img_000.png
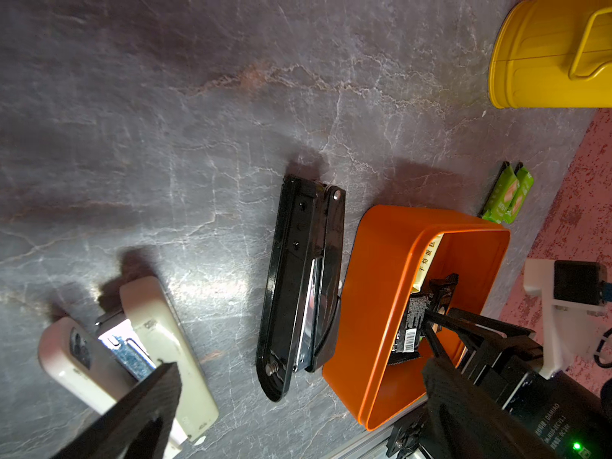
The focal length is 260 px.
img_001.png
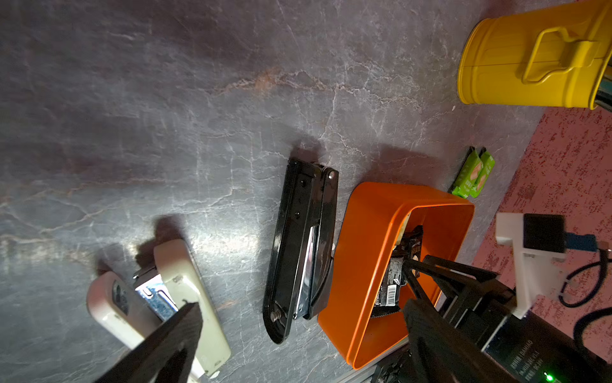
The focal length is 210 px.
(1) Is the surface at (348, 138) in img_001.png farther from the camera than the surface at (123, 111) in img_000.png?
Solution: yes
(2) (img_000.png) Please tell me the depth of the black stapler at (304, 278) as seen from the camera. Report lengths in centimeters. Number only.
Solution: 17.0
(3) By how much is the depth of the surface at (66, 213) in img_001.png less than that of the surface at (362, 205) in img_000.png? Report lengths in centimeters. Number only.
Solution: 11.2
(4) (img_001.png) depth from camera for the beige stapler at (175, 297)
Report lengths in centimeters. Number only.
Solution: 12.5
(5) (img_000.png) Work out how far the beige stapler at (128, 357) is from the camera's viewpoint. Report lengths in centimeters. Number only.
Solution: 12.5
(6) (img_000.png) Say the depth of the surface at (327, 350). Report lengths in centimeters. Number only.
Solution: 21.1
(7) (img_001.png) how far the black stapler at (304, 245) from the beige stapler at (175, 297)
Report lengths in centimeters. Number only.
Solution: 9.1
